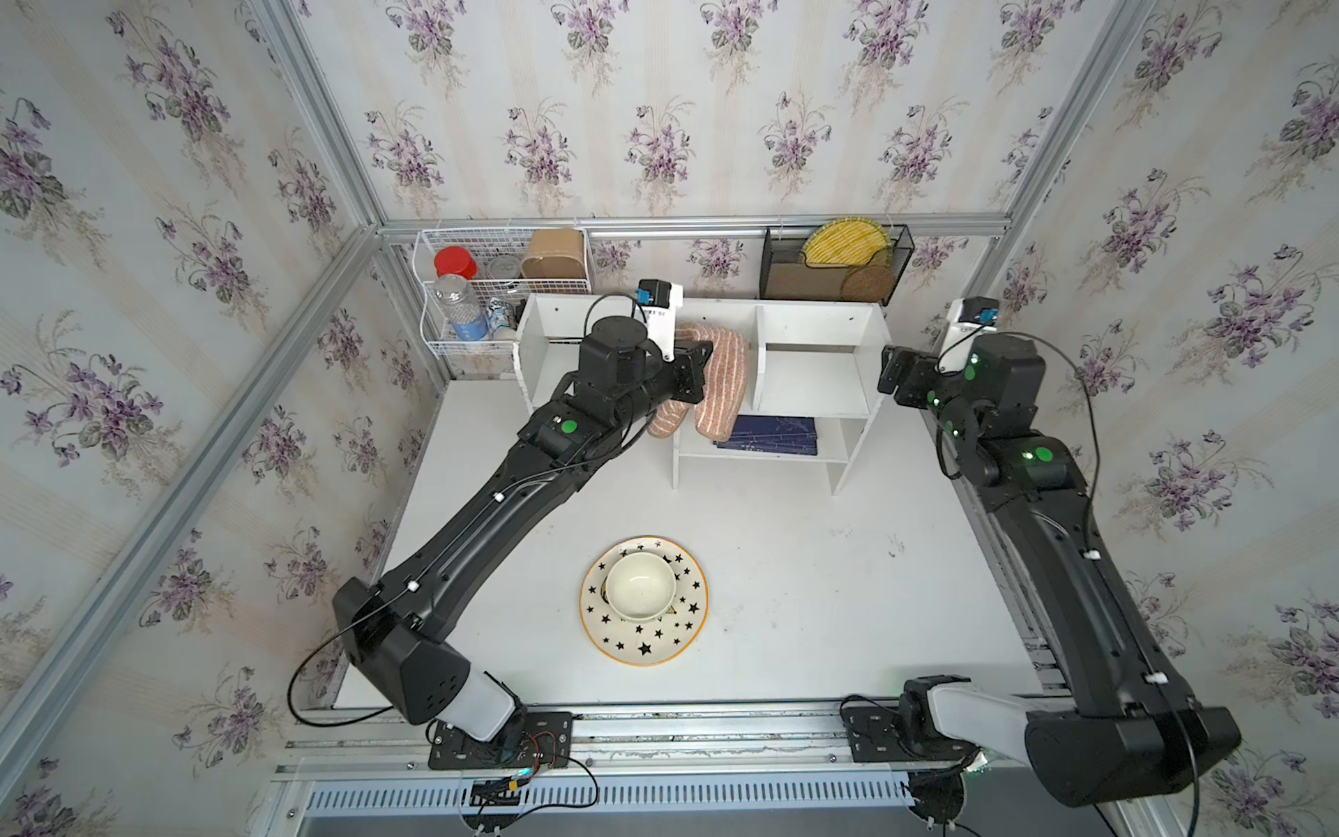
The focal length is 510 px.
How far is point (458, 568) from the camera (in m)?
0.43
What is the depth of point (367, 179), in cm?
89.6
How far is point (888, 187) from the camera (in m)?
0.95
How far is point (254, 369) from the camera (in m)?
0.70
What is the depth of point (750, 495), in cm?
101.0
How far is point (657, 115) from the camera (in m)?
0.85
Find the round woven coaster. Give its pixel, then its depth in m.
(872, 281), 0.987 m
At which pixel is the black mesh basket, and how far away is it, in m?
(784, 277), 0.984 m
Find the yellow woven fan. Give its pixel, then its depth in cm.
(846, 240), 96.0 cm
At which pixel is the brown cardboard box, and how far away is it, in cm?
(555, 253), 88.5 cm
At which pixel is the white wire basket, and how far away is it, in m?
(478, 282), 0.936 m
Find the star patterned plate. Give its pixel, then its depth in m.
(667, 637), 0.830 m
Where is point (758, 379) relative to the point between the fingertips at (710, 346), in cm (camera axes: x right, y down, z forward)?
8.0, 3.7, 9.6
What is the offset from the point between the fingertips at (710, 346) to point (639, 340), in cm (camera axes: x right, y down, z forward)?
-8.4, 2.2, -18.3
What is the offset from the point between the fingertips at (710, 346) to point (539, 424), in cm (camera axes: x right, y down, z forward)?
-18.4, 10.4, -17.6
